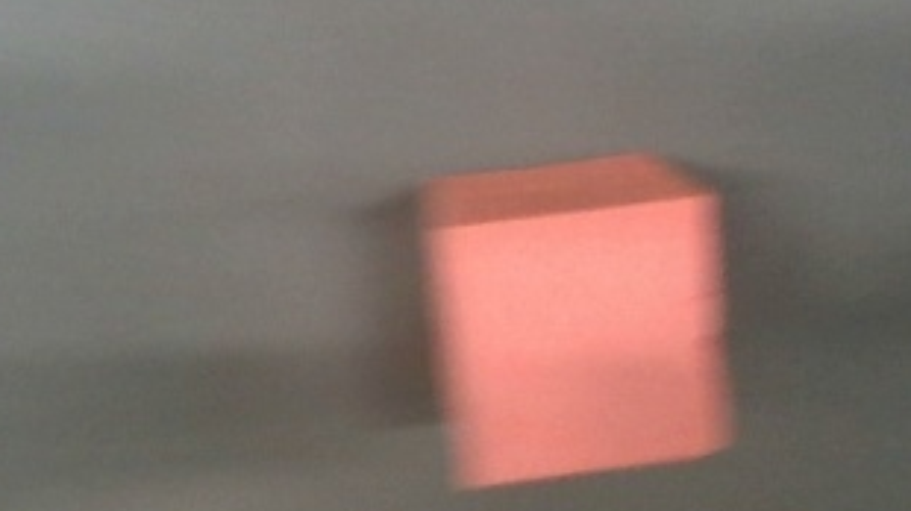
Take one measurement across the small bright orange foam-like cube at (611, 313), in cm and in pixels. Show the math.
Actual size ≈ 6.4 cm
Endpoints: (436, 334), (722, 300)
Apparent size = √((722 - 436)² + (334 - 300)²) = 288 px
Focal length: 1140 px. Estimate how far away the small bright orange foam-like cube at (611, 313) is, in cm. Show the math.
Distance = focal length · actual size / apparent size = 1140 · 6.4 / 288 = 25.3 cm
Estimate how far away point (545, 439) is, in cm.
26.0
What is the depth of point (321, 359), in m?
0.307
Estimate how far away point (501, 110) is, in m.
0.293
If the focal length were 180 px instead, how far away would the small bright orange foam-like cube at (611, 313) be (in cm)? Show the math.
Distance = focal length · actual size / apparent size = 180 · 6.4 / 288 = 4.0 cm
